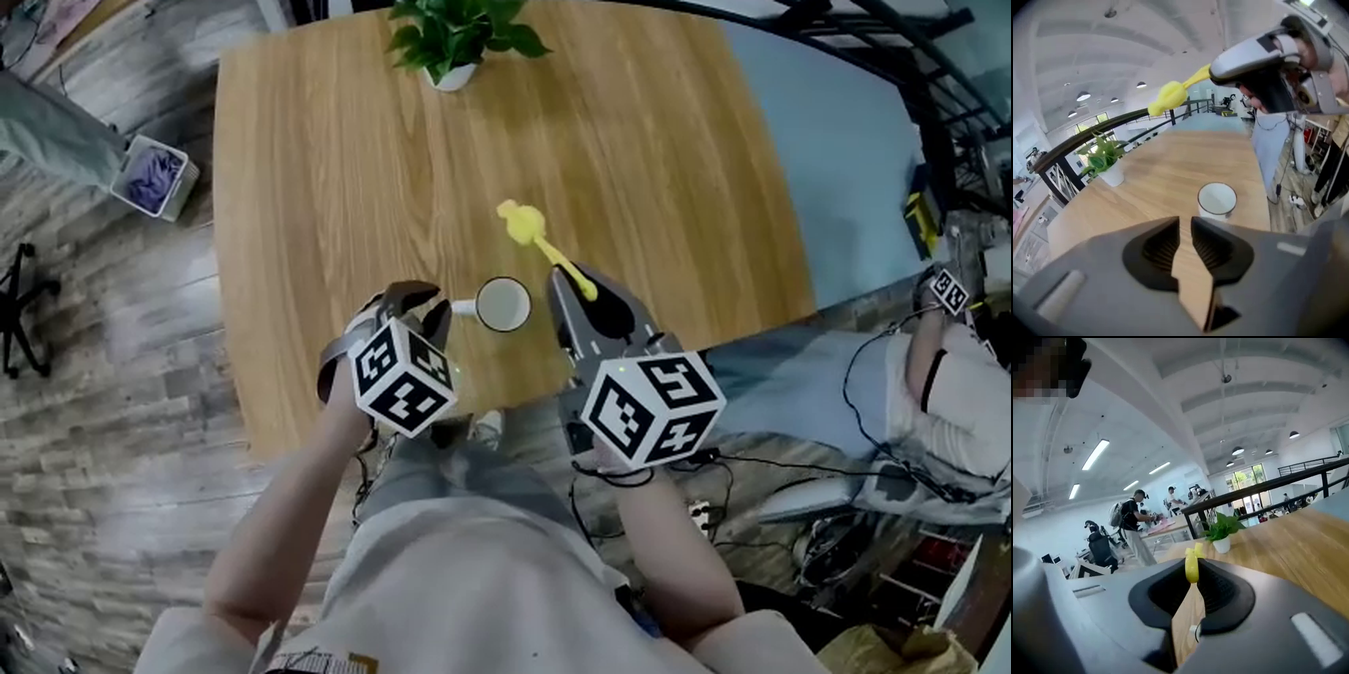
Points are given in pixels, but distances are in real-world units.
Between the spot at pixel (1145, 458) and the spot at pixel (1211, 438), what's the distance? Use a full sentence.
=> The segment joining the spot at pixel (1145, 458) and the spot at pixel (1211, 438) has a length of 10.7 ft.
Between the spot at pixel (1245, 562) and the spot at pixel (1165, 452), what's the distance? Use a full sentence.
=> The segment joining the spot at pixel (1245, 562) and the spot at pixel (1165, 452) has a length of 17.1 ft.
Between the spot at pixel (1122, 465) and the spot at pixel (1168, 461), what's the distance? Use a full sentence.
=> The segment joining the spot at pixel (1122, 465) and the spot at pixel (1168, 461) has a length of 7.9 ft.
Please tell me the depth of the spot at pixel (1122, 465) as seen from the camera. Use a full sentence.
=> The spot at pixel (1122, 465) sits 13.8 ft from the camera.
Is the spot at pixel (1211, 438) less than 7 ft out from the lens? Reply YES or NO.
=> NO.
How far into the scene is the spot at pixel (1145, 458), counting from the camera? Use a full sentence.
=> In camera coordinates, the spot at pixel (1145, 458) has a depth of 14.8 ft.
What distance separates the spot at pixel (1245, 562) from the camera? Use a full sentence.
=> The camera sees the spot at pixel (1245, 562) at a depth of 1.2 ft.
